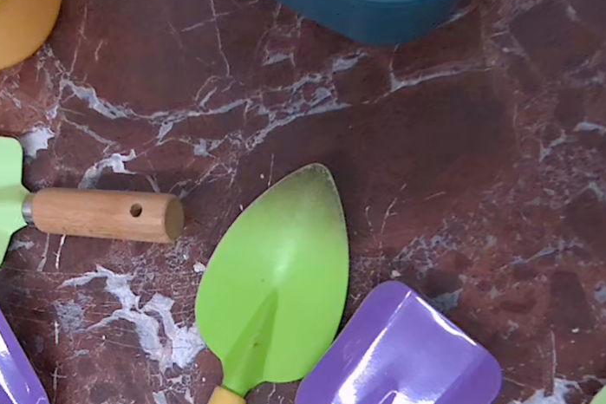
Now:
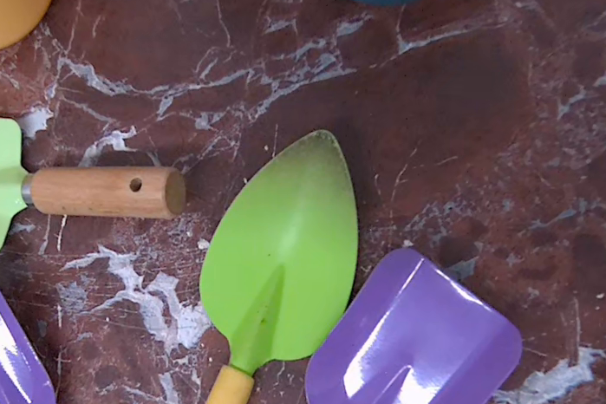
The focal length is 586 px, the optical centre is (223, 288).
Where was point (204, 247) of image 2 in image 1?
[199, 270]
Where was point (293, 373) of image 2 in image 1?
[283, 395]
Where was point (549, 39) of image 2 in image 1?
[533, 84]
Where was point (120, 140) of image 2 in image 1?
[120, 163]
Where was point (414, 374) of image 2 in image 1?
[400, 400]
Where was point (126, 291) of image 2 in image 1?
[122, 310]
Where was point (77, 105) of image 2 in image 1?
[78, 126]
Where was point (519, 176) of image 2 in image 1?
[502, 213]
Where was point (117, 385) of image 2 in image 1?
[112, 402]
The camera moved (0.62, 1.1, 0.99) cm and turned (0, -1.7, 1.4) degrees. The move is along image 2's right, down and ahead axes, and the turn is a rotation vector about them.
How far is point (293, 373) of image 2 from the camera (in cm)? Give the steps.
Same point in image 1: (283, 395)
Lens distortion: small, but non-square pixels can throw off triangulation
Depth by eye ≈ 28.5 cm
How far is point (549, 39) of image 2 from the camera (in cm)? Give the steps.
Same point in image 1: (533, 84)
Lens distortion: small, but non-square pixels can throw off triangulation
Depth by eye ≈ 27.2 cm
